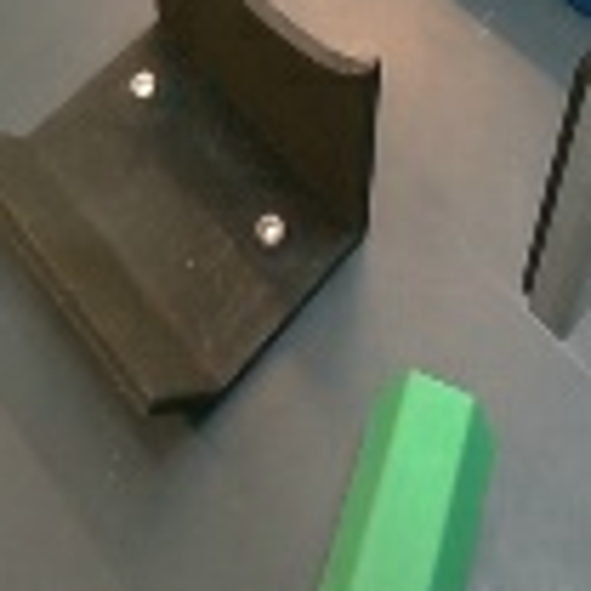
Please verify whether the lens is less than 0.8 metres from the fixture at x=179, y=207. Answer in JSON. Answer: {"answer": true}
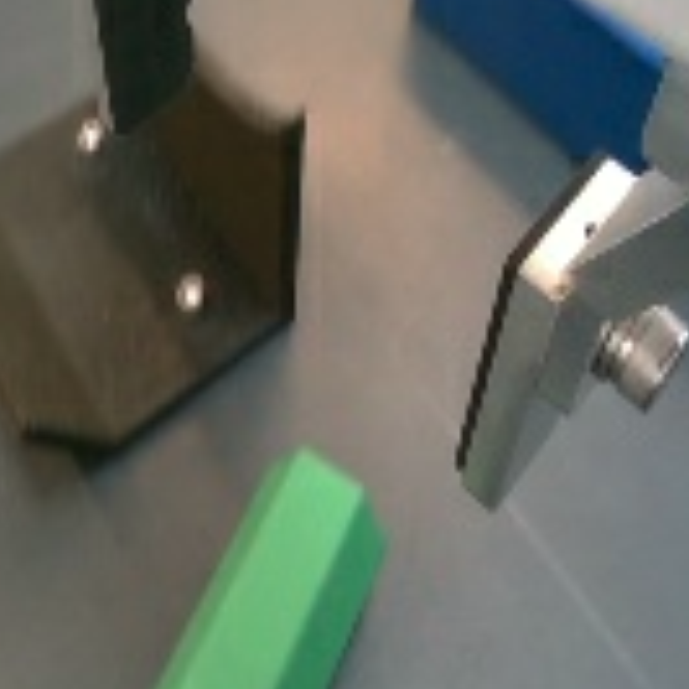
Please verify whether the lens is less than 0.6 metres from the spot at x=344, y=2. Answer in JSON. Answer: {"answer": true}
